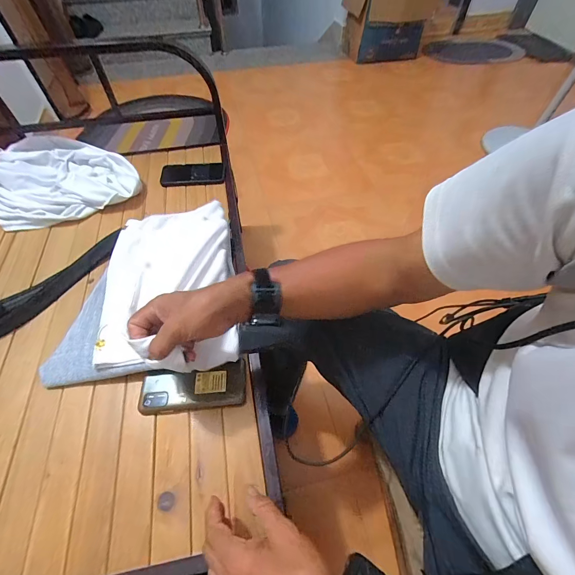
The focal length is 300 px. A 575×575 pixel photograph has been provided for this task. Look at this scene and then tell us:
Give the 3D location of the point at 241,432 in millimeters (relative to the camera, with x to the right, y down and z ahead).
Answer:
(-68, 214, 446)

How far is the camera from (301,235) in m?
1.207

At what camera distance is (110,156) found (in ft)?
2.464

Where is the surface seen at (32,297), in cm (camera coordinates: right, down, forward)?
(-49.0, 1.8, 58.0)

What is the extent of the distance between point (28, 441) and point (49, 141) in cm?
75.0

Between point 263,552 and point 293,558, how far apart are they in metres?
0.028

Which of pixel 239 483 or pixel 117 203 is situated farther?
pixel 117 203

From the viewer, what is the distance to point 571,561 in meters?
0.229

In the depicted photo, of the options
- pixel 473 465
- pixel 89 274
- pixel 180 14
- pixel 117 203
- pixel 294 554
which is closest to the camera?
pixel 294 554

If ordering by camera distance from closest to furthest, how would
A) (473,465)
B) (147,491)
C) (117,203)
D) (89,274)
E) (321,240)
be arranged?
1. (473,465)
2. (147,491)
3. (89,274)
4. (117,203)
5. (321,240)

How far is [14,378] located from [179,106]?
68.19 inches

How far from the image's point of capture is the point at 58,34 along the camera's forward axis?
163.3cm

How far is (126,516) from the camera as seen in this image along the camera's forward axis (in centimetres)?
38.7

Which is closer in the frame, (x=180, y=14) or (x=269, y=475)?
(x=269, y=475)

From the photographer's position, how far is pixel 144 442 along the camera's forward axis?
1.433 ft

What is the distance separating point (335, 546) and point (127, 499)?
1.599 feet

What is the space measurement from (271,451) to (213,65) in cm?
250.0

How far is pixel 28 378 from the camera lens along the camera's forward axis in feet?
1.635

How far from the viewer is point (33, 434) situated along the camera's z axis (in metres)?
0.446

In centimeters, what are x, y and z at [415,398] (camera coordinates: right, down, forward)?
(18.3, 15.8, 43.2)

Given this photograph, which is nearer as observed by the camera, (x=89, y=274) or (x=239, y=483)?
(x=239, y=483)

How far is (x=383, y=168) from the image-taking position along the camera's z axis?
1376 millimetres

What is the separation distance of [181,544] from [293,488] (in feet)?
1.335
